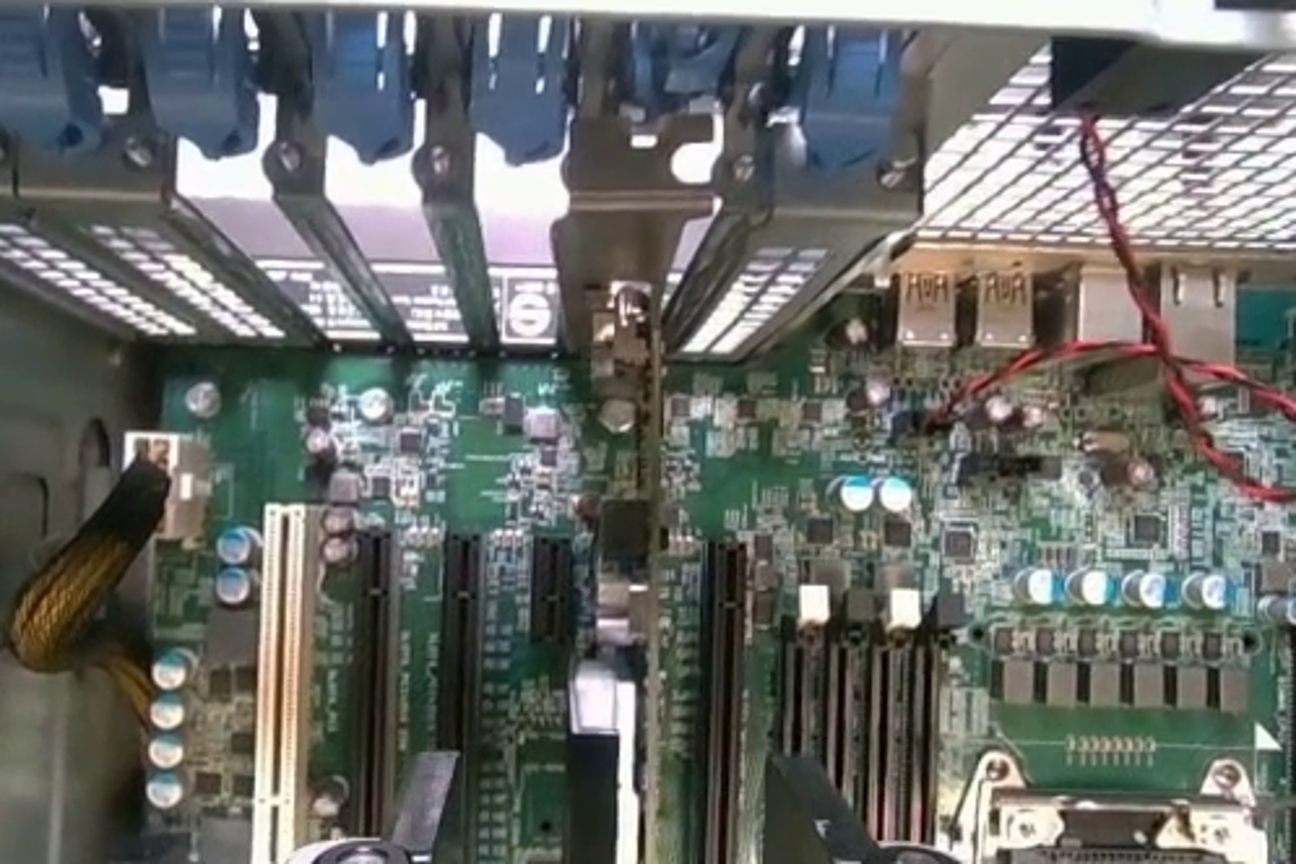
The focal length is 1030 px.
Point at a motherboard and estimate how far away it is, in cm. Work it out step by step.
Location: (1024, 623)
Edge pixels: (152, 716), (1295, 652)
Apparent size = √((1295 - 152)² + (716 - 652)²) = 1145 px
Physical size ≈ 27.2 cm
Depth = focal length × physical size / apparent size = 1030 × 27.2 / 1145 = 24.5 cm
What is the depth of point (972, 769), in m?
0.242
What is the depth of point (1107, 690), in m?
0.238
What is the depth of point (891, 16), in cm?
9.7
